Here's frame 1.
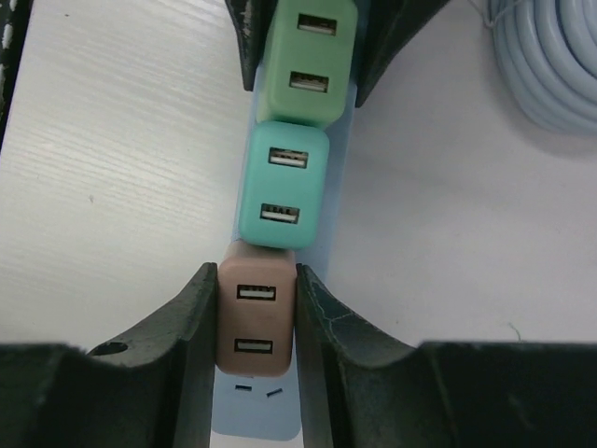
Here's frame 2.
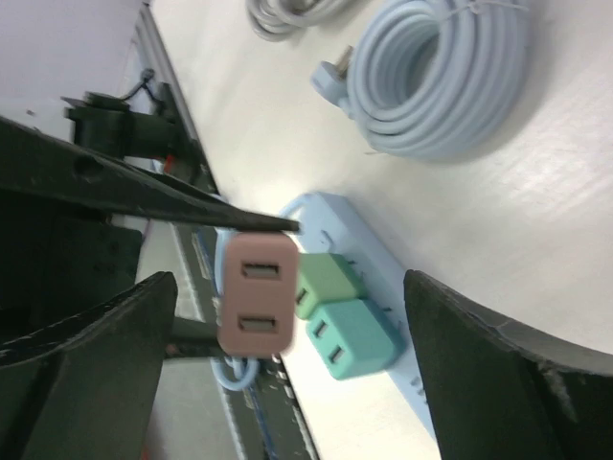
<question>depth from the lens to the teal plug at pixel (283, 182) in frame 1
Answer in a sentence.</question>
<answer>The camera sees the teal plug at pixel (283, 182) in frame 1 at a depth of 0.129m.</answer>
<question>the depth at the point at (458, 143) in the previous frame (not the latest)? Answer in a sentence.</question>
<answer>The distance between the camera and the point at (458, 143) in the previous frame (not the latest) comes out to 0.223m.</answer>
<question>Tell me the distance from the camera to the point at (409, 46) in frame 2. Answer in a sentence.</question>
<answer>Relative to the camera, the point at (409, 46) in frame 2 sits at a depth of 0.268m.</answer>
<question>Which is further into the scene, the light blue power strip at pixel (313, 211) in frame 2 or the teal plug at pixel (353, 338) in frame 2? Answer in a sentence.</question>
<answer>Between the light blue power strip at pixel (313, 211) in frame 2 and the teal plug at pixel (353, 338) in frame 2, the greater distance from the camera belongs to the light blue power strip.</answer>
